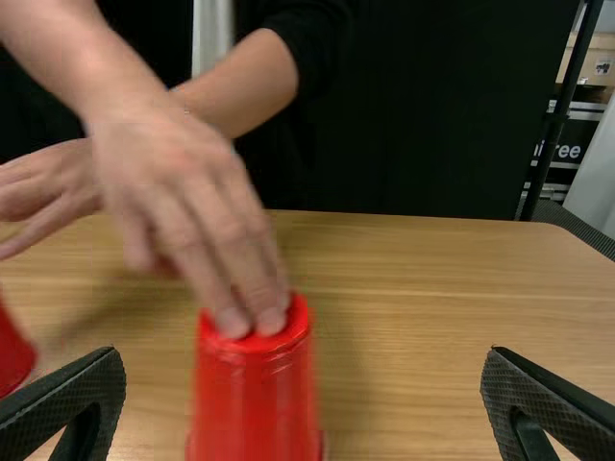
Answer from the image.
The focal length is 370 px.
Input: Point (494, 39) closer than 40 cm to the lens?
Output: no
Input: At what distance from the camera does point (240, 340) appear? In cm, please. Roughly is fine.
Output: 18 cm
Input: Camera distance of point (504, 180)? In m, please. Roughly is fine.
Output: 1.05 m
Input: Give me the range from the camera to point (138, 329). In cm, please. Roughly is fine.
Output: 35 cm
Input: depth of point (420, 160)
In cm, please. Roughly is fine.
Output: 91 cm
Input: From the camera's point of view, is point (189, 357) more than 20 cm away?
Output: yes
